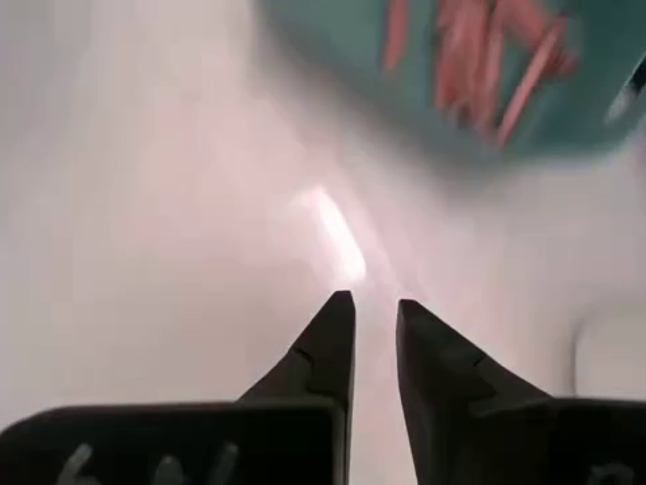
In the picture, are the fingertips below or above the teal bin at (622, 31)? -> Below.
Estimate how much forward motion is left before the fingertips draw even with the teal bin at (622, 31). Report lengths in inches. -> ~6.1 inches.
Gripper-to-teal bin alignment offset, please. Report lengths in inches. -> Right by 5.4 inches; up by 3.1 inches.
